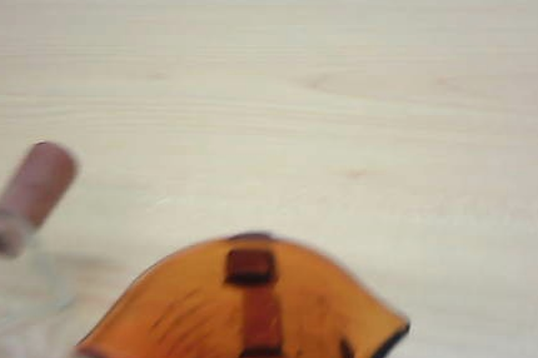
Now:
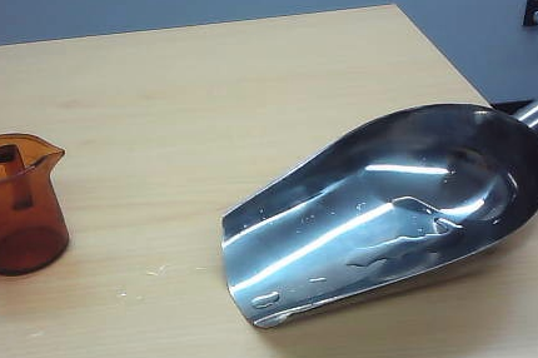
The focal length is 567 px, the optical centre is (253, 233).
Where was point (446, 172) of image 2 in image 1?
out of view
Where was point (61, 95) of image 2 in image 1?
[305, 61]
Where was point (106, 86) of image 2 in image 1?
[378, 54]
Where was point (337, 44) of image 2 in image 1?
out of view
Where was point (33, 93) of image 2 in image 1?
[260, 49]
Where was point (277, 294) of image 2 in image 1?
out of view
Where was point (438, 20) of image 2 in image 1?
out of view
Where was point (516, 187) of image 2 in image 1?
out of view
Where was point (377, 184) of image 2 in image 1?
out of view
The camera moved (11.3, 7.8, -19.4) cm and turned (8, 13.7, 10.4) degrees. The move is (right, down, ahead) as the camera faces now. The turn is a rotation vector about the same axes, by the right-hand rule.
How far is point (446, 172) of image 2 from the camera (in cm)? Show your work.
Match in image 1: out of view, so can't triangulate
Depth ≈ 31.9 cm
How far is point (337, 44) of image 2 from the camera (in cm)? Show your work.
Match in image 1: out of view, so can't triangulate
Depth ≈ 57.8 cm
